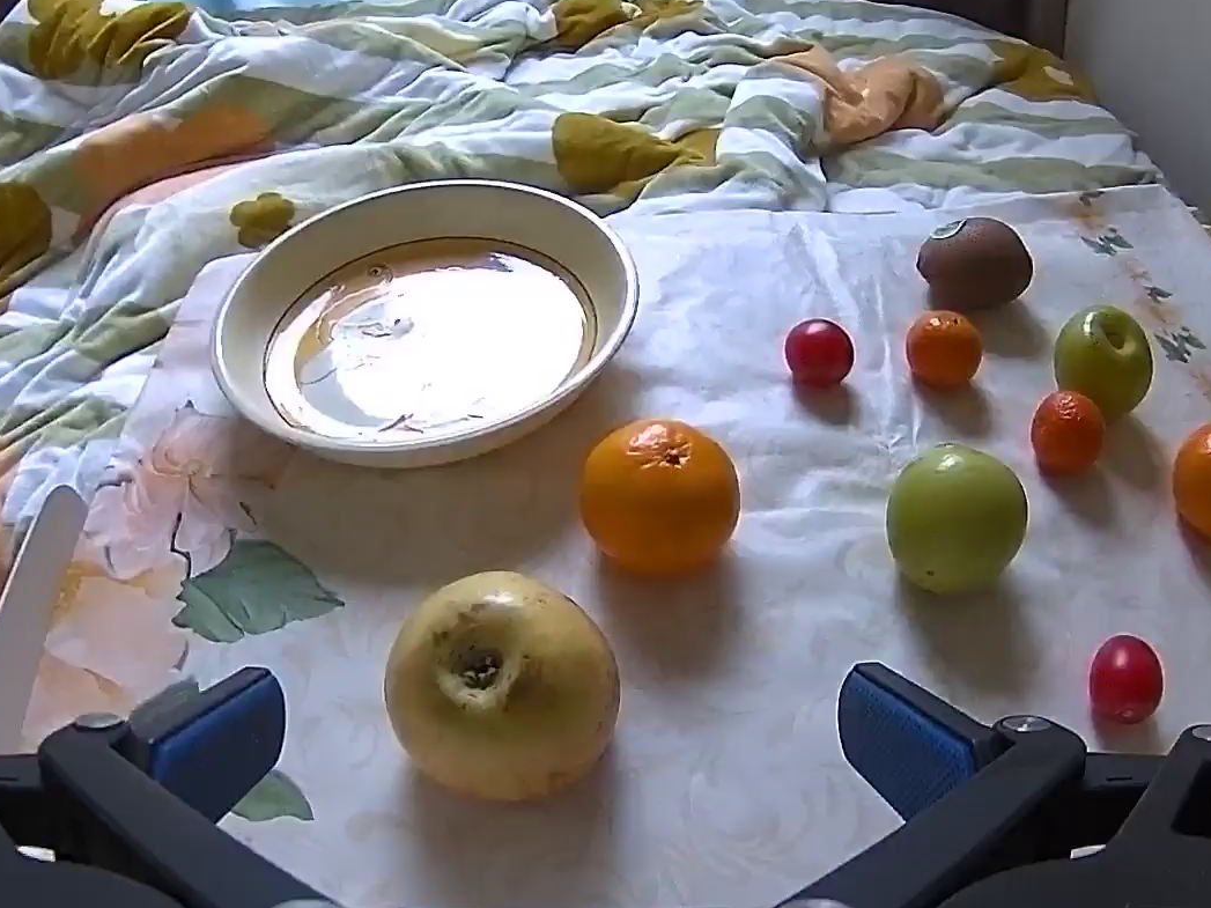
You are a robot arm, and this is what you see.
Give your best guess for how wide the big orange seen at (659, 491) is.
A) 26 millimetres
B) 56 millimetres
B
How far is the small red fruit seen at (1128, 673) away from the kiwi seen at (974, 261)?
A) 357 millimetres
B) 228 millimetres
B
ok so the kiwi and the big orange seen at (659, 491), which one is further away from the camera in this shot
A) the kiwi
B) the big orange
A
